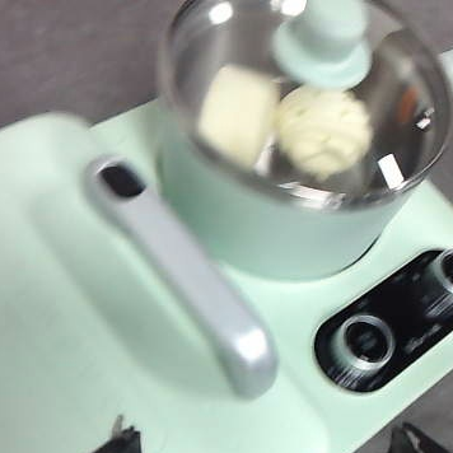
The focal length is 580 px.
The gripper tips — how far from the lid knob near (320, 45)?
20.7 centimetres
